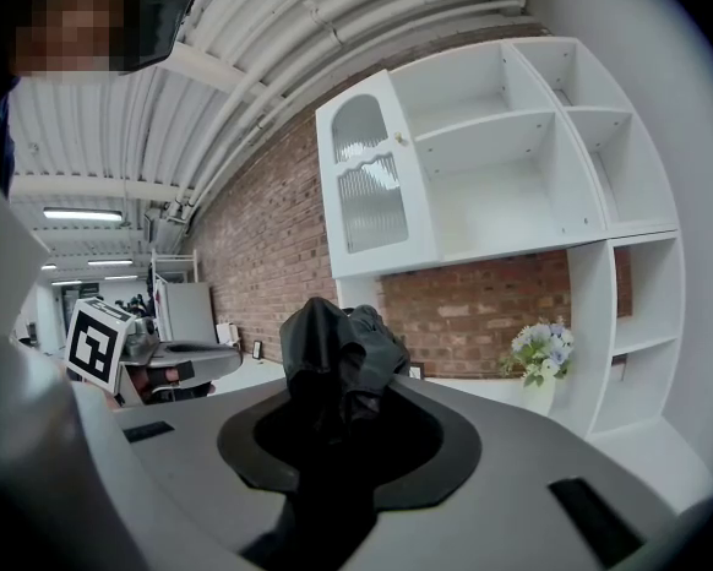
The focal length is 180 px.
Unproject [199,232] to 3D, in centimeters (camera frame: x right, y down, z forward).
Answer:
(-224.8, -74.6, 213.8)

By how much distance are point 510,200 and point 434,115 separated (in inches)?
17.49

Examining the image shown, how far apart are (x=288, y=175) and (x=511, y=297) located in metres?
1.375

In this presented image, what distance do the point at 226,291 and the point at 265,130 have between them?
1514 mm

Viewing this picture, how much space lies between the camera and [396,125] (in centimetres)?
40.3

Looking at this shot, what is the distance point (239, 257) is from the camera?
1.467 metres

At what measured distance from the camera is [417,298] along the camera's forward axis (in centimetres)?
73.9

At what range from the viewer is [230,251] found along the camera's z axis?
155.5 cm

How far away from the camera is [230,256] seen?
1561mm

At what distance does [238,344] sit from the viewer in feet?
4.679

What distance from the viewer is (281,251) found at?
3.798ft

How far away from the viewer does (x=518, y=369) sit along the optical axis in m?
0.541

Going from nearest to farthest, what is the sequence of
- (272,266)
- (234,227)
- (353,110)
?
(353,110)
(272,266)
(234,227)

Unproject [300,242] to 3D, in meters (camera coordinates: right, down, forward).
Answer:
(-0.329, -0.256, 1.058)

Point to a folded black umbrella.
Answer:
[337, 344]

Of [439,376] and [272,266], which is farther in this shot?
[272,266]

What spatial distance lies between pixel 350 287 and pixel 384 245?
0.200 m

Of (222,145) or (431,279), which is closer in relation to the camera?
(431,279)
